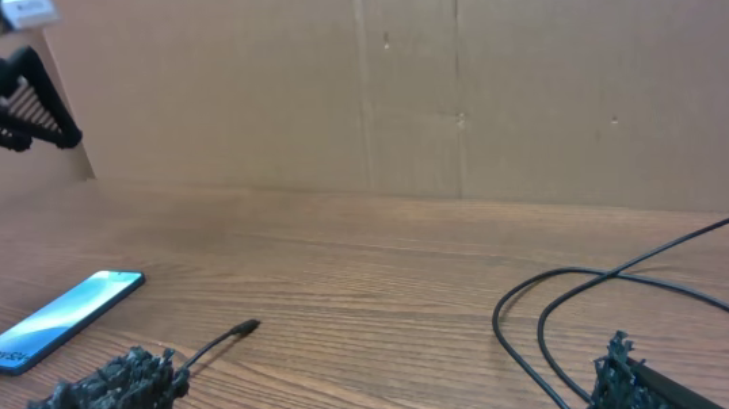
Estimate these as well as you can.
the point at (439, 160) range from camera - 65 centimetres
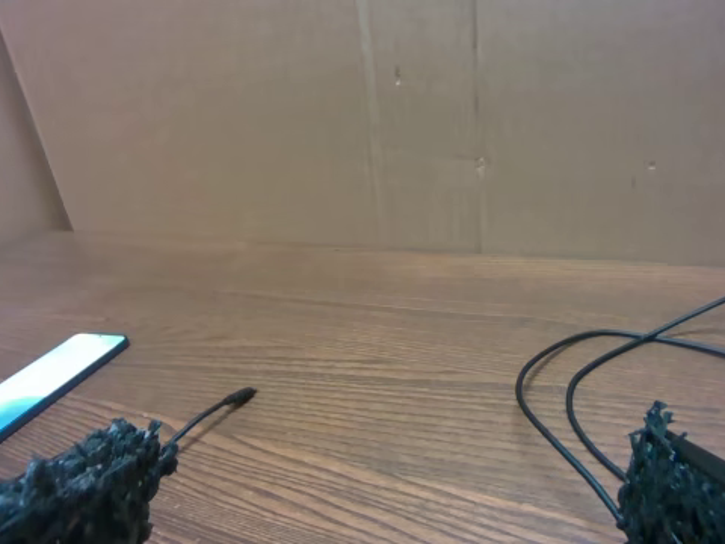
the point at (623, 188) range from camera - 54 centimetres
